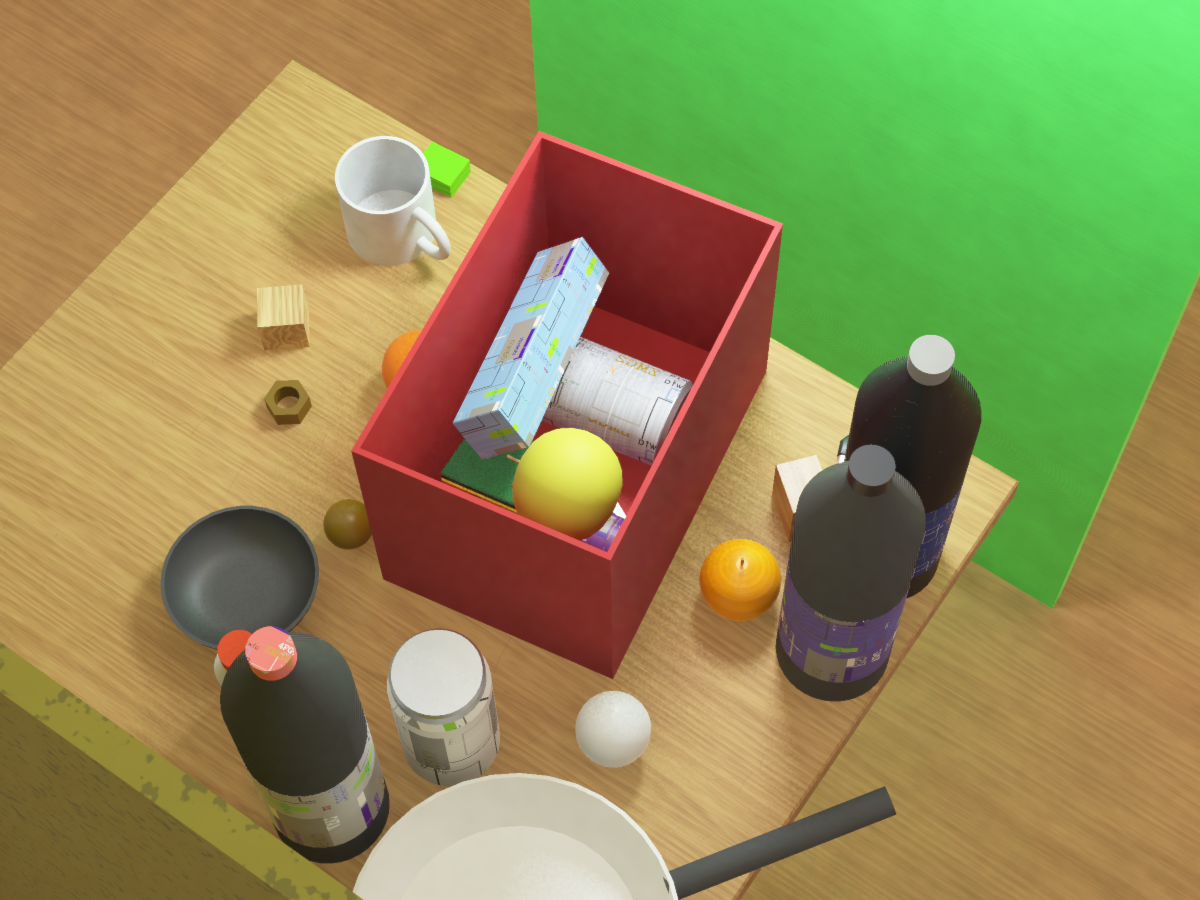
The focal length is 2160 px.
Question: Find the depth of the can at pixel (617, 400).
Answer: Roughly 1.69 m

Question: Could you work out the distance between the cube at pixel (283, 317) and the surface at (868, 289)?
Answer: Roughly 0.82 m

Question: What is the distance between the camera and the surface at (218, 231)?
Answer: Roughly 1.86 m

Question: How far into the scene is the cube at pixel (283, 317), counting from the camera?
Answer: Roughly 1.78 m

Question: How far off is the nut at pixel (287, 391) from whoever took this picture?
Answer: Roughly 1.78 m

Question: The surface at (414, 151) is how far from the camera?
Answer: Roughly 1.80 m

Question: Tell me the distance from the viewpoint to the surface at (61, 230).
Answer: Roughly 2.98 m

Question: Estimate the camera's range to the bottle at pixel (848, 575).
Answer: Roughly 1.45 m

